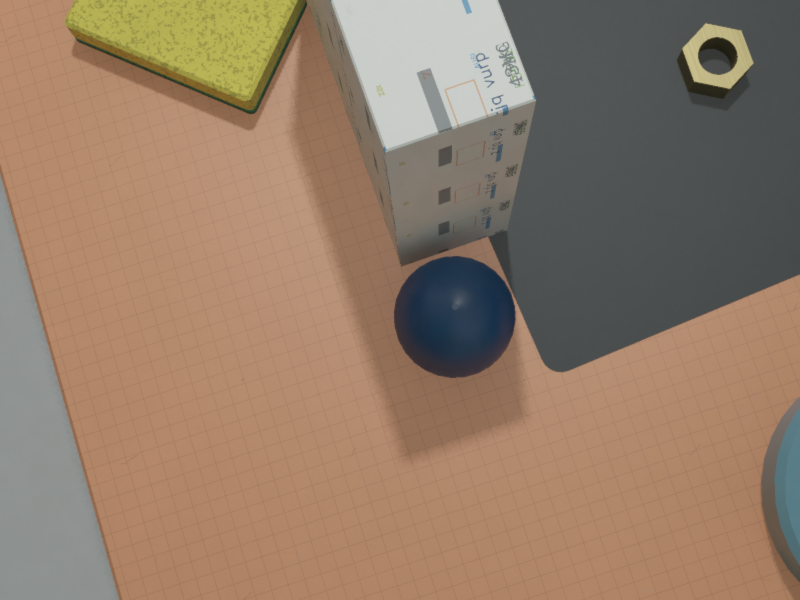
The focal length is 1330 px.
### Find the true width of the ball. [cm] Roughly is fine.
6

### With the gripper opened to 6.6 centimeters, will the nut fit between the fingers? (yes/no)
Yes.

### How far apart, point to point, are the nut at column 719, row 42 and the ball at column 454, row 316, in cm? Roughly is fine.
21

